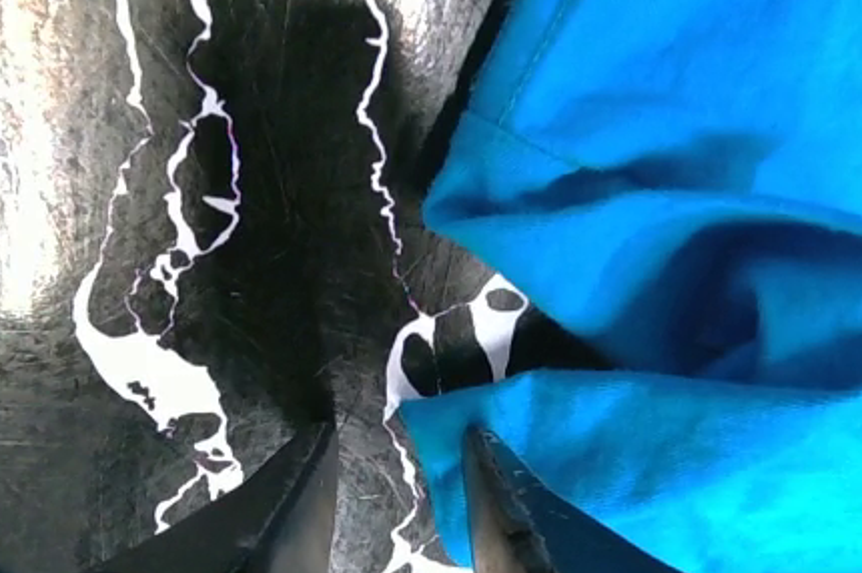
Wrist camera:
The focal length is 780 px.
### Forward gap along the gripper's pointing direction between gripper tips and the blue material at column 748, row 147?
0.9 in

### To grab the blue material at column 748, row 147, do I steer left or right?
right

